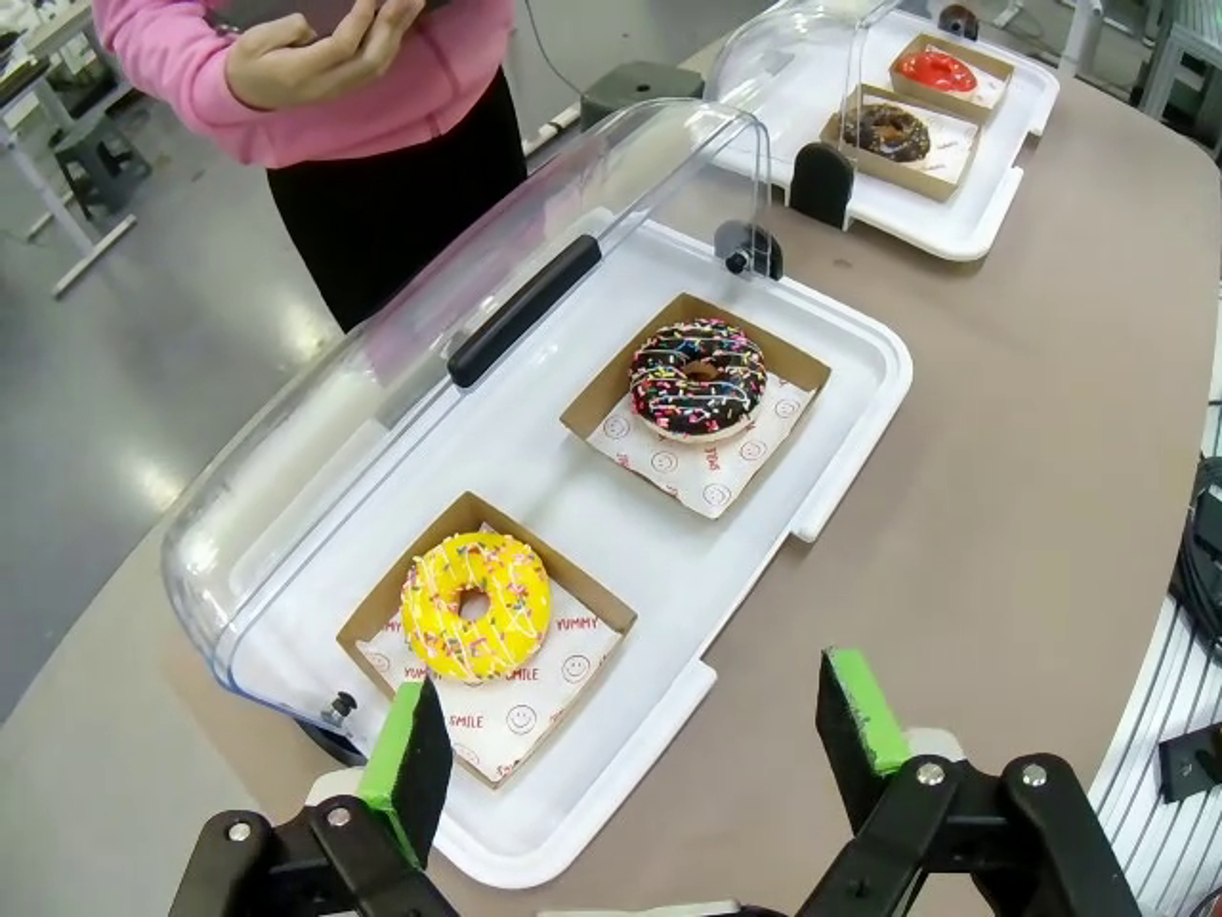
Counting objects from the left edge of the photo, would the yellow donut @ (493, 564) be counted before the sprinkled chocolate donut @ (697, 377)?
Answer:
yes
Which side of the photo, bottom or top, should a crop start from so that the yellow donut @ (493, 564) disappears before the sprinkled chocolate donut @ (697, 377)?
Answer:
bottom
